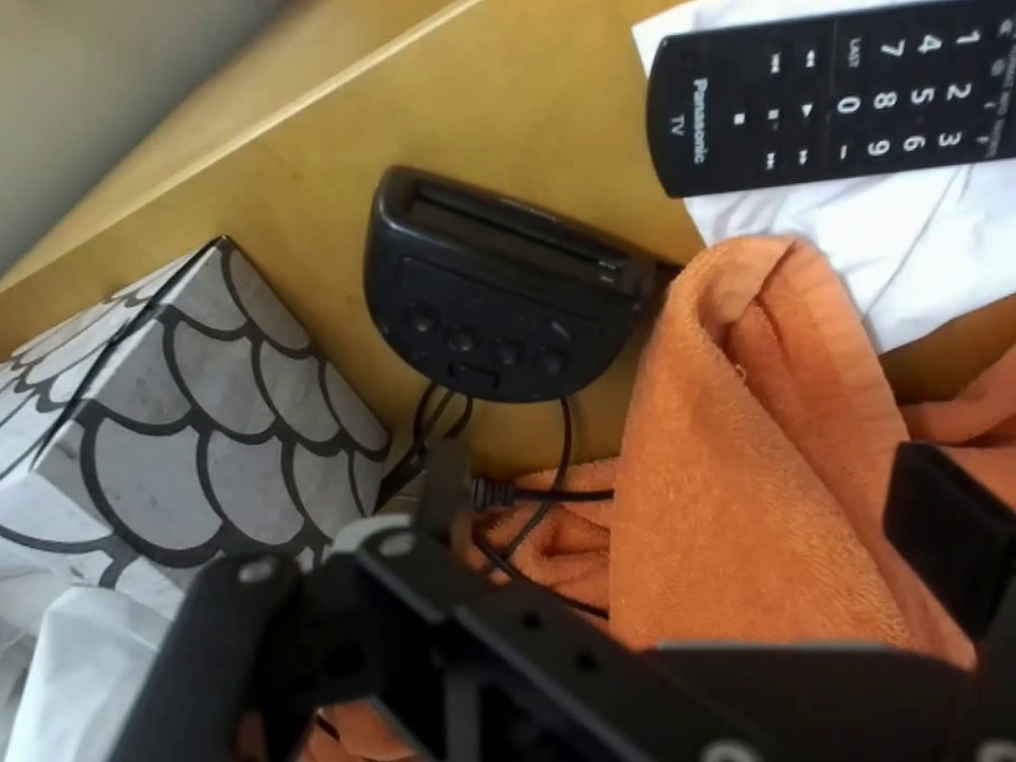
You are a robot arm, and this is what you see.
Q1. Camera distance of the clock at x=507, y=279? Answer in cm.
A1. 24.9

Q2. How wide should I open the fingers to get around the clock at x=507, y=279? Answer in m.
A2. 0.093

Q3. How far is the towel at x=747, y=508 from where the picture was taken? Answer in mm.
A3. 266

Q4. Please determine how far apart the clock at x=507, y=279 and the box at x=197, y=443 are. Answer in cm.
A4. 10.8

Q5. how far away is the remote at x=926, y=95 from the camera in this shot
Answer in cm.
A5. 23.2

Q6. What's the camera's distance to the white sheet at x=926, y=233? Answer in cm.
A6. 26.1

